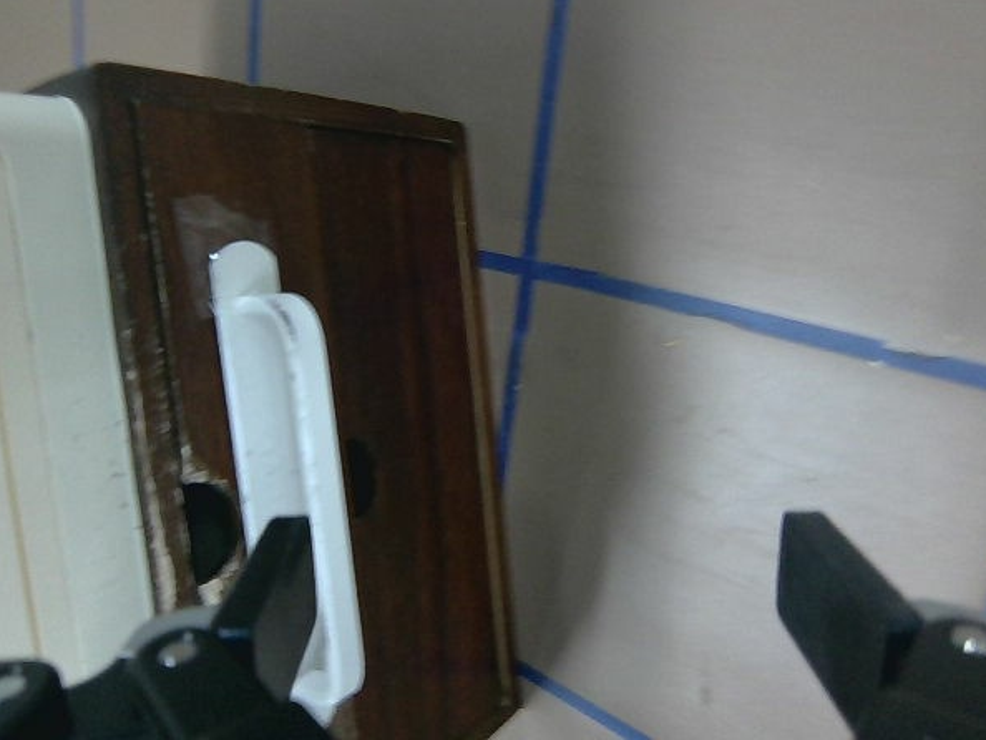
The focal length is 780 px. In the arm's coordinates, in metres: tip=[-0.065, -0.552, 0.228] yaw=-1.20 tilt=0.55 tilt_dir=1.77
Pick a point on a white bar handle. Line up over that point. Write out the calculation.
White bar handle: at (269, 334)
Going straight down, the gripper lands at: (779, 372)
Gap right in the picture ≈ -0.156 m
Gap up in the picture ≈ 0.024 m
Picture right, in the arm's axes = (cos(yaw), sin(yaw)) = (cos(-1.20), sin(-1.20)) = (0.362, -0.932)
Picture up, in the arm's axes = (-sin(yaw), cos(yaw)) = (0.932, 0.362)
Move = gap right · picture right + gap up · picture up = -0.156 · (0.362, -0.932) + 0.024 · (0.932, 0.362) = (-0.034, 0.154) m
New position = tip + move = (-0.065, -0.552) + (-0.034, 0.154) = (-0.099, -0.398) m
Length of the move = √((-0.034)² + 0.154²) = 0.158 m
Lined up to begin with (within 0.02 m)? 0.158 ≥ 0.02, so no
